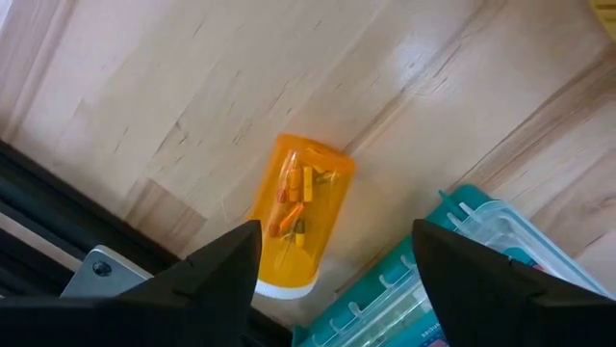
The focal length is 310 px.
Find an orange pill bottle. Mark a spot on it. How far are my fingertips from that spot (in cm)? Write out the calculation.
Where the fingertips would meet: at (339, 231), depth ≈ 11.0 cm
Orange pill bottle: at (309, 172), depth ≈ 15.3 cm
Forward = object depth − fingertip depth = 15.3 − 11.0 = 4.3 cm
Right of the fingertips ≈ -1.1 cm
Down from the fingertips ≈ -2.1 cm
Straight-line distance = √(forward² + right² + down²) = √(4.3² + (-1.1)² + (-2.1)²) = 4.9 cm
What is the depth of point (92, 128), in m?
0.16
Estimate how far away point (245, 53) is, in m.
0.15
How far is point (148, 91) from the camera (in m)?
0.15
